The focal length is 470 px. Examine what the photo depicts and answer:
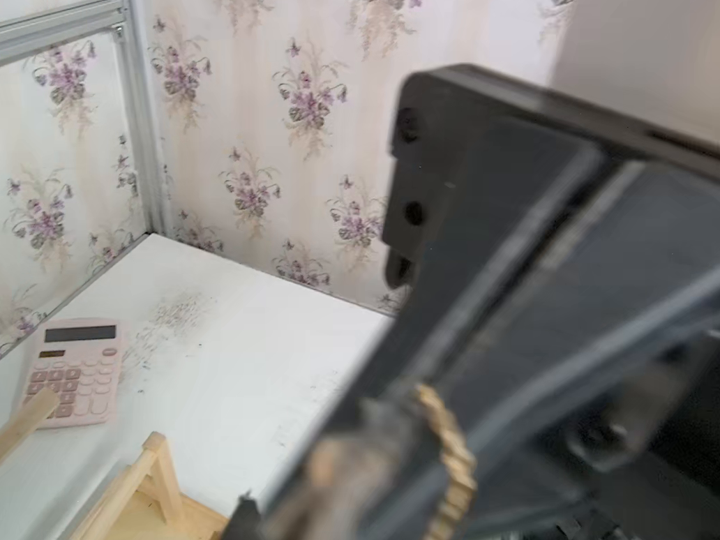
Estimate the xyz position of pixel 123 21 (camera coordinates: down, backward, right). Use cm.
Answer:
(-37.2, -70.8, -37.8)

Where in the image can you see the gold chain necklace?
[456, 484]

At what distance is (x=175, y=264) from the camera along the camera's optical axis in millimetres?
841

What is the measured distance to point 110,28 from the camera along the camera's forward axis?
704 millimetres

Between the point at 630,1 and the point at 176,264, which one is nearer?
the point at 630,1

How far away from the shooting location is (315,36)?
669 mm

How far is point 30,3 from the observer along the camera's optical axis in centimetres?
58.0

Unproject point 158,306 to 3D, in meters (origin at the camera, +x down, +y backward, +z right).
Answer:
(0.056, -0.763, -0.340)

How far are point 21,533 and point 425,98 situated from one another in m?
0.627

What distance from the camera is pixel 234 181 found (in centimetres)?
84.9

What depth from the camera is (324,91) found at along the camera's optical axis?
0.707 meters

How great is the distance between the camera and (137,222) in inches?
35.60

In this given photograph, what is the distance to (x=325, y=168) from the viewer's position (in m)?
0.781

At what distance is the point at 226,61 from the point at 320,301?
403 mm

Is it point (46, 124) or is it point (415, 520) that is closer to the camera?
point (415, 520)

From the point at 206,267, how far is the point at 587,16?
822 millimetres

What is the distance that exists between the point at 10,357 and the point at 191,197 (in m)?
0.398

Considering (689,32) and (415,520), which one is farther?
(689,32)
